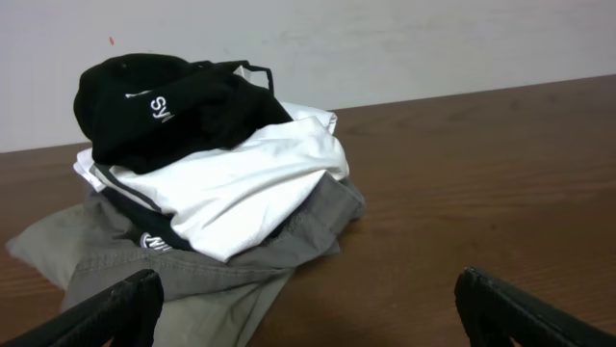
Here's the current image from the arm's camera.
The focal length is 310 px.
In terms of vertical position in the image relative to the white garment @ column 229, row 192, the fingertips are further down.
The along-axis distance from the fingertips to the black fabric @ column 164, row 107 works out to 16 cm.
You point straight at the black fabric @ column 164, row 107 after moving 11 cm left and 1 cm up.
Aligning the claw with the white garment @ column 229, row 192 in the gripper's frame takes 6 cm left and 5 cm down.
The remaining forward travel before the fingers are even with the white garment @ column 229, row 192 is 15 cm.
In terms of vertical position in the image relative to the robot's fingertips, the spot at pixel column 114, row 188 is further up.
